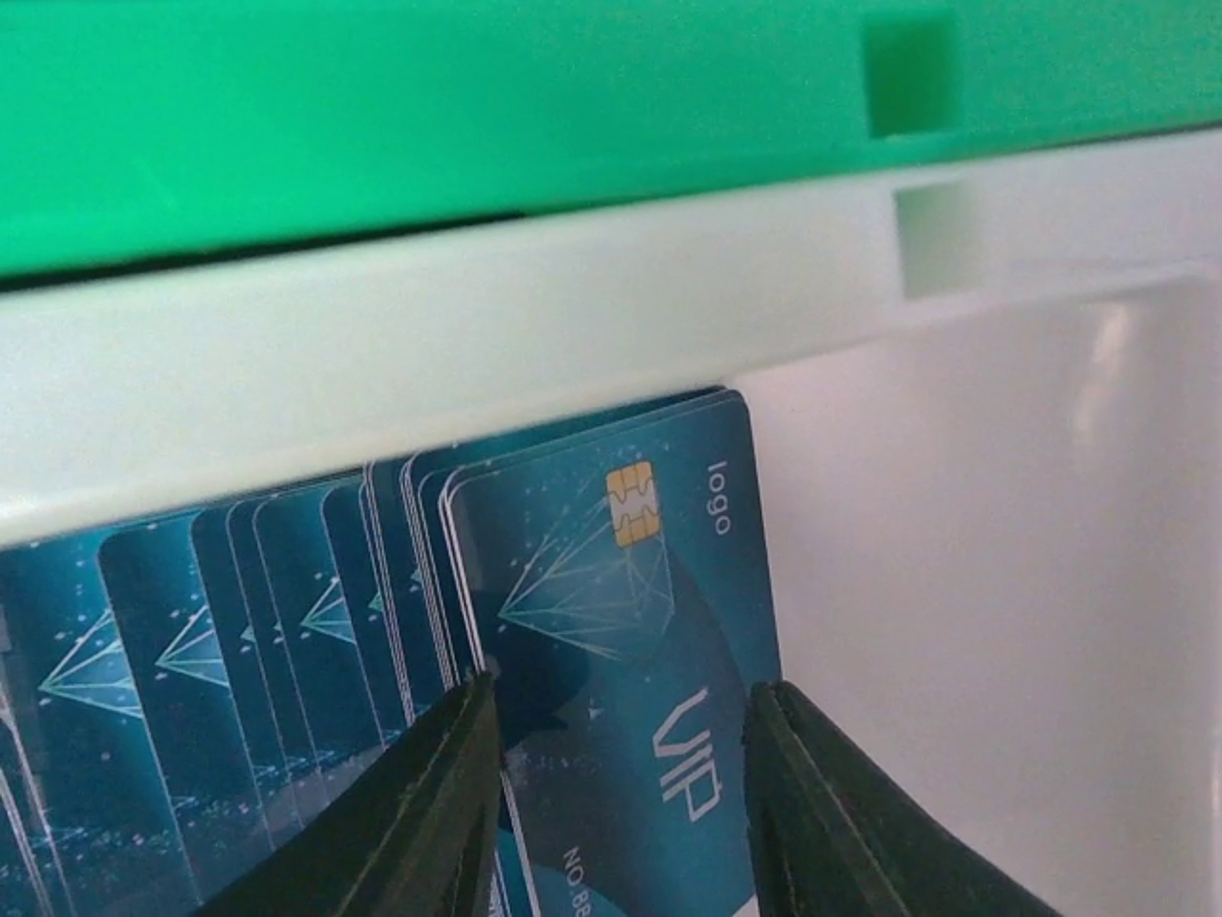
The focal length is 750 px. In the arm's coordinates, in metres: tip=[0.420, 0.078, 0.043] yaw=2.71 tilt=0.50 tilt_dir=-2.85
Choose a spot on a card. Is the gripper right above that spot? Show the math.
Card: at (613, 558)
Where the gripper would land: (603, 697)
Offset right in the picture ≈ 0.002 m
Offset up in the picture ≈ 0.019 m
Picture right, in the arm's axes = (cos(yaw), sin(yaw)) = (cos(2.71), sin(2.71)) = (-0.908, 0.418)
Picture up, in the arm's axes = (-sin(yaw), cos(yaw)) = (-0.418, -0.908)
Move = offset right · picture right + offset up · picture up = 0.002 · (-0.908, 0.418) + 0.019 · (-0.418, -0.908) = (-0.010, -0.016) m
Target = tip + move = (0.420, 0.078) + (-0.010, -0.016) = (0.410, 0.062) m
Length of the move = √((-0.010)² + (-0.016)²) = 0.019 m
Lined up (within 0.02 m)? 0.019 < 0.02, so yes
